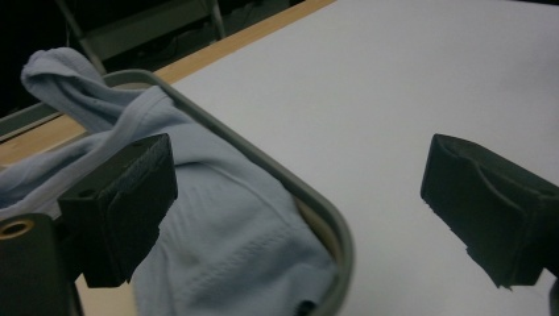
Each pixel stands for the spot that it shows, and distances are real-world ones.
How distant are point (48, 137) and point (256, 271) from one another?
39.5 cm

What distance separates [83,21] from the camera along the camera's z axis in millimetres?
1360

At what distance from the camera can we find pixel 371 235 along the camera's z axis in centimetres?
22.3

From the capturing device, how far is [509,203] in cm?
6.3

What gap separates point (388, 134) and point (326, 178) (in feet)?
0.287

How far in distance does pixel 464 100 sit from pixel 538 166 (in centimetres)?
10.5

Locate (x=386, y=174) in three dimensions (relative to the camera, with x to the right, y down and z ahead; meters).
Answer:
(0.098, 0.015, 0.262)

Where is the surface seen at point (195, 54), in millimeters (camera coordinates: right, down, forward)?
(-151, -188, 515)

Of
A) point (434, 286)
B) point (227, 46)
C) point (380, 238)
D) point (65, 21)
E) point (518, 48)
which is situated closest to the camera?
point (434, 286)

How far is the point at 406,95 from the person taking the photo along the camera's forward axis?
0.341 meters

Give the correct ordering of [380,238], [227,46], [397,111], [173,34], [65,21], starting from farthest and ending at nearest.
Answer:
[173,34]
[65,21]
[227,46]
[397,111]
[380,238]

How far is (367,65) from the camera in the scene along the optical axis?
396mm

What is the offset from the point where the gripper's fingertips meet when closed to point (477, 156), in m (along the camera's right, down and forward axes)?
(0.043, -0.003, -0.036)

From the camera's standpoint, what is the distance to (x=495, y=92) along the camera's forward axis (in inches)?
12.92

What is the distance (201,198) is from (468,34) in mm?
472

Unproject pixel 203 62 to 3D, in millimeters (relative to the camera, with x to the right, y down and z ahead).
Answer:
(-130, -164, 488)

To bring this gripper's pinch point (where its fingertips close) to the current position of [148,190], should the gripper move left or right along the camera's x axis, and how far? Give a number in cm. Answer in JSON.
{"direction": "left", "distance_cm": 4.6}

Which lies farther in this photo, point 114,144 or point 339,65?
point 339,65

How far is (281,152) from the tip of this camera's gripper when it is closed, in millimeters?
185

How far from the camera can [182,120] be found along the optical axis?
20.2 cm

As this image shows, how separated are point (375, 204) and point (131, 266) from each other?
0.682 ft

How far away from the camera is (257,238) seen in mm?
141

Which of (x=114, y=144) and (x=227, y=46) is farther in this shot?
(x=227, y=46)

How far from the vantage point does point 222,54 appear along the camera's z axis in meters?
0.503

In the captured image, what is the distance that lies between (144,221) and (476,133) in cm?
31.7

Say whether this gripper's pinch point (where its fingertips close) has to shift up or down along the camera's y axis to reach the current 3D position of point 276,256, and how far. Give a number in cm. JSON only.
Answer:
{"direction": "down", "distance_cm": 4.4}

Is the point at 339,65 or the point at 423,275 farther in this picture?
the point at 339,65
